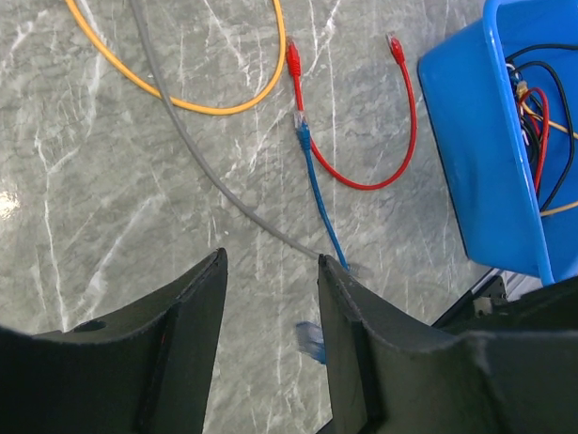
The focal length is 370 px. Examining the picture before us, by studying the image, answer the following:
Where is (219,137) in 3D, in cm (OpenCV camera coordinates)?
(-6.8, -7.7, 35.9)

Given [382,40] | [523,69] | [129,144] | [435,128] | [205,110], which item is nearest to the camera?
[129,144]

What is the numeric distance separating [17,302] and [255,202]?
21.5 centimetres

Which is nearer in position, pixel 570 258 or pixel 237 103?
pixel 237 103

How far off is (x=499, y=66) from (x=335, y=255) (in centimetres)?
28.8

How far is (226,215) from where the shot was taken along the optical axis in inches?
14.19

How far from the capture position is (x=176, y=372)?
0.278 ft

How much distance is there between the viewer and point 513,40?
0.611 metres

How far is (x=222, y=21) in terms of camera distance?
14.32 inches

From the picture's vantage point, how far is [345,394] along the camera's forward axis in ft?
0.272

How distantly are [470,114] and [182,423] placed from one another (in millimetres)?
507

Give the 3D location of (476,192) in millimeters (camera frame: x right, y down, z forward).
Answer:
(267, -36, 525)

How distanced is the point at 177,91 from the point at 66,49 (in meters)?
0.091

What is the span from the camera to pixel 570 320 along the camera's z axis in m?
0.144

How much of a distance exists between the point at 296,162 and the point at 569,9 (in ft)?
1.693

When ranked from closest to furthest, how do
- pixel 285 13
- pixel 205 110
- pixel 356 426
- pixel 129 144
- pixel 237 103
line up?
pixel 356 426 → pixel 129 144 → pixel 205 110 → pixel 237 103 → pixel 285 13

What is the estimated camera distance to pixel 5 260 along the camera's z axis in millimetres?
263

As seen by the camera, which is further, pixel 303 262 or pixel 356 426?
pixel 303 262

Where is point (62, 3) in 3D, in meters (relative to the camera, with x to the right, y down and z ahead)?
(-0.180, -0.170, 0.287)

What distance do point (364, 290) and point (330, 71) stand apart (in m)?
0.391

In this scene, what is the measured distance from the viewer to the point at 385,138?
0.492 m

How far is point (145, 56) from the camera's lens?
0.322m

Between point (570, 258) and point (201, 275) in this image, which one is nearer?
point (201, 275)
